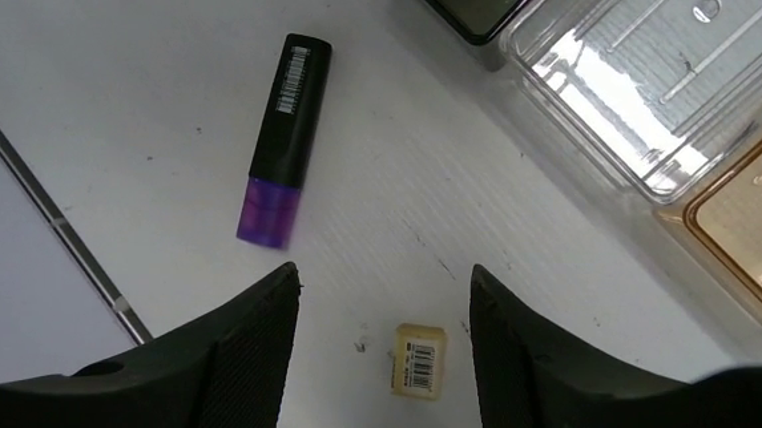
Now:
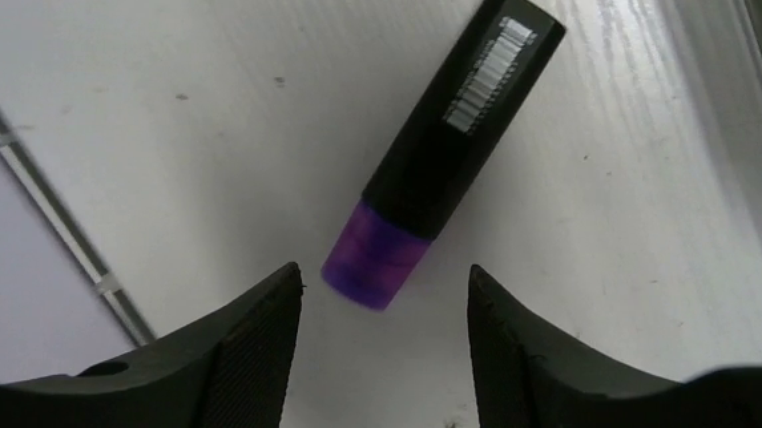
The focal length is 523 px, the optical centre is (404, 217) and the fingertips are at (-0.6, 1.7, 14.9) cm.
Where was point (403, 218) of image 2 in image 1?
[273, 177]
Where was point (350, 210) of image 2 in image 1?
[244, 189]
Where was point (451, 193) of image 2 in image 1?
[298, 151]
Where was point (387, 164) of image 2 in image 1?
[258, 149]
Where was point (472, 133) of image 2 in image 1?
[293, 112]
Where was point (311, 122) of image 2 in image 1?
[220, 148]
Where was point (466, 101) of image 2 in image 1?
[285, 96]
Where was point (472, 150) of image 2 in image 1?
[298, 122]
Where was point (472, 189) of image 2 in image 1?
[319, 151]
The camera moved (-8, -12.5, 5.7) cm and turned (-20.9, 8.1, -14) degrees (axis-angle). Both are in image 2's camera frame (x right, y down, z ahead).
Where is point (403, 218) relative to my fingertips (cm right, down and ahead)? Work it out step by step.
Match in image 1: (273, 177)
Lens distortion: small
Without the rotation = (273, 177) rotated by (20.9, -8.1, 14) degrees = (212, -84)
Shift in y = -84 - 218 = -302 px
Pixels from centre = -84 - 217 = -301 px
Depth = (focal length × move down - pixels from centre × move ahead) / shift = (523 × (-12.5) - (-301) × 5.7) / (-302) = (-6537.5 - (-1715.7)) / (-302) = -4821.8 / (-302) = 16.0 cm
Right of the camera = (x - centre x) × depth / focal length = (403 - 404) × 16.0 / 523 = 0.0 cm
Down from the camera = (y - centre y) × depth / focal length = (218 - 217) × 16.0 / 523 = 0.0 cm
Offset = (right, down, depth) - fingertips = (0.0, 0.0, 16.0) - (-0.6, 1.7, 14.9) = (0.6, -1.7, 1.1) cm
Between the fingers? no
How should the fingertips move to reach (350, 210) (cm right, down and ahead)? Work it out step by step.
Match in image 1: (244, 189)
Lens distortion: small
Without the rotation = (244, 189) rotated by (20.9, -8.1, 14) degrees = (175, -79)
Shift in y = -79 - 210 = -289 px
Pixels from centre = -79 - 217 = -296 px
Depth = (focal length × move down - pixels from centre × move ahead) / shift = (523 × (-12.5) - (-296) × 5.7) / (-289) = (-6537.5 - (-1687.2)) / (-289) = -4850.3 / (-289) = 16.8 cm
Right of the camera = (x - centre x) × depth / focal length = (350 - 404) × 16.8 / 523 = -1.7 cm
Down from the camera = (y - centre y) × depth / focal length = (210 - 217) × 16.8 / 523 = -0.2 cm
Offset = (right, down, depth) - fingertips = (-1.7, -0.2, 16.8) - (-0.6, 1.7, 14.9) = (-1.1, -1.9, 1.9) cm
Between the fingers? no
